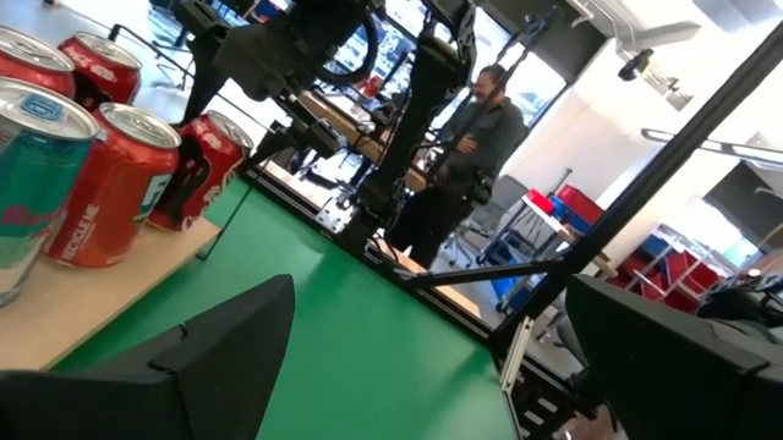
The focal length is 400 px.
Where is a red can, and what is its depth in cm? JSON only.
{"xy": [129, 169], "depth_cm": 27.8}
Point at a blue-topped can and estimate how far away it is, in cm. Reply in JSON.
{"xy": [50, 130], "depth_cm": 20.3}
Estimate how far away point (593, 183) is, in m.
4.696
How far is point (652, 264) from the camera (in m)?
4.220
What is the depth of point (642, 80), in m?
4.295
